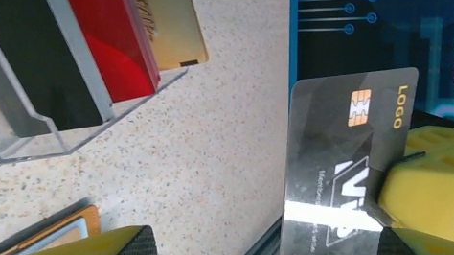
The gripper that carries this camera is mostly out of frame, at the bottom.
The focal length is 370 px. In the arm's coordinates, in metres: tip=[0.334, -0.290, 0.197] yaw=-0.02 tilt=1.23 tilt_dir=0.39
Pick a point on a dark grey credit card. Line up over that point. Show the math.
Dark grey credit card: at (343, 195)
Going straight down, the gripper lands: left of the picture
Error right in the picture ~ 0.036 m
Error up in the picture ~ 0.004 m
Picture right, in the arm's axes = (cos(yaw), sin(yaw)) = (cos(-0.02), sin(-0.02)) = (1.000, -0.020)
Picture up, in the arm's axes = (-sin(yaw), cos(yaw)) = (0.020, 1.000)
Move = error right * picture right + error up * picture up = 0.036 * (1.000, -0.020) + 0.004 * (0.020, 1.000) = (0.036, 0.003) m
Goal = tip + move = (0.334, -0.290) + (0.036, 0.003) = (0.370, -0.287) m
Distance to move = sqrt(0.036**2 + 0.003**2) = 0.036 m
Lined up already (within 0.02 m)? 0.036 >= 0.02, so no
